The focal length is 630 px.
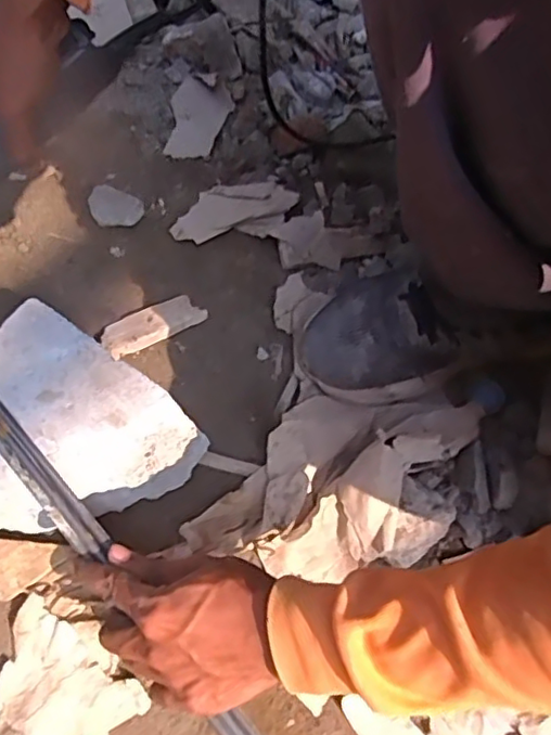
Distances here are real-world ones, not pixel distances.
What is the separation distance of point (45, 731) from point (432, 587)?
31.5 cm

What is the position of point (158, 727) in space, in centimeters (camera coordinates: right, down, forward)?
(-8.7, 26.3, 47.2)

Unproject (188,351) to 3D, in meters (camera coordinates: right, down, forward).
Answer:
(-0.084, -0.016, 0.594)

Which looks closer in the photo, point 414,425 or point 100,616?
point 100,616

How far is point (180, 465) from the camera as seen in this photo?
517 mm

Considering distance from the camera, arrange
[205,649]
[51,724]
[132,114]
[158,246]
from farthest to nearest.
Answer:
1. [132,114]
2. [158,246]
3. [51,724]
4. [205,649]

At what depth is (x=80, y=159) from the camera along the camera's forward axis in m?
0.671

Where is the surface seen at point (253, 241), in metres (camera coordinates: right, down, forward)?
(-0.024, -0.132, 0.645)

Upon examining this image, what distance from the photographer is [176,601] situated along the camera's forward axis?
38.1 centimetres

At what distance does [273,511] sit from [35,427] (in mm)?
199

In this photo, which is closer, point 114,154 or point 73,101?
point 73,101

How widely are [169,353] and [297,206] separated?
21.4 cm

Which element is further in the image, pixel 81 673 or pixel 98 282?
pixel 98 282

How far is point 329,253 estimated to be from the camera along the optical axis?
2.093 ft

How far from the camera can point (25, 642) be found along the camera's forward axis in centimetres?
47.7

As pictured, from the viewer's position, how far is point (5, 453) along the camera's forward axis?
0.457 m

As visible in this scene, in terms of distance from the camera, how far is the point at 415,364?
1.809 feet

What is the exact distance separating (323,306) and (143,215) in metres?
0.213

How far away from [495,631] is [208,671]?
172 millimetres

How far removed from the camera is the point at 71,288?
605 millimetres

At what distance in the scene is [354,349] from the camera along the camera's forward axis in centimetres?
55.5

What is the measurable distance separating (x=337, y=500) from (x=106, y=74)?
0.388 metres

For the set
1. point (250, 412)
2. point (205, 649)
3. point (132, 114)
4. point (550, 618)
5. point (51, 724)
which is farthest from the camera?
point (132, 114)
